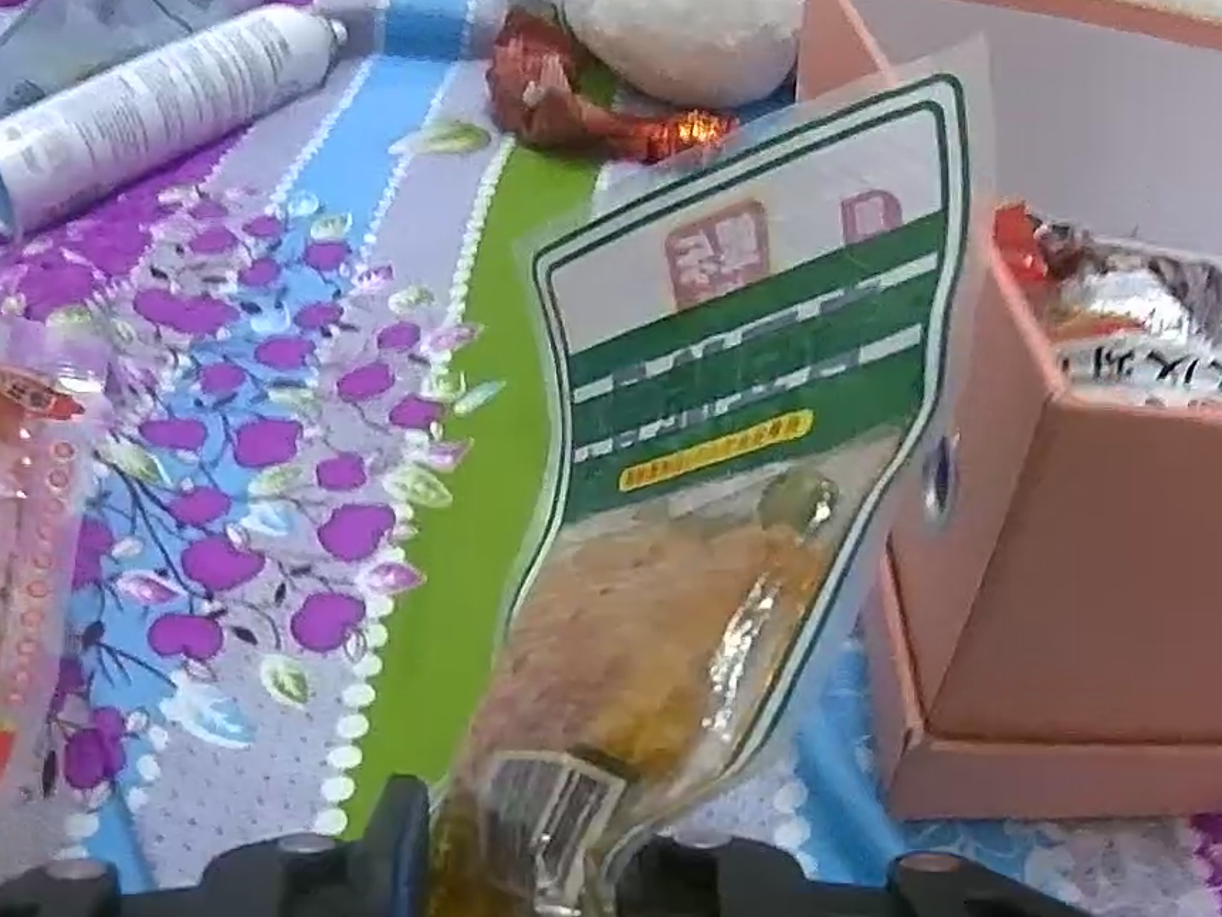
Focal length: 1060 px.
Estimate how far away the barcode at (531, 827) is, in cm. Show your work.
Real span ≈ 1.6 cm
Opposite edges: (503, 884), (567, 755)
Span in pixels = √((567 − 503)² + (884 − 755)²) = 144 px
Distance = focal length × real span ÷ span in pixels = 1060 × 1.6 ÷ 144 = 11.8 cm
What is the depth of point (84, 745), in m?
0.247
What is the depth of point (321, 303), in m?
0.408
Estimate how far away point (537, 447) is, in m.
0.325
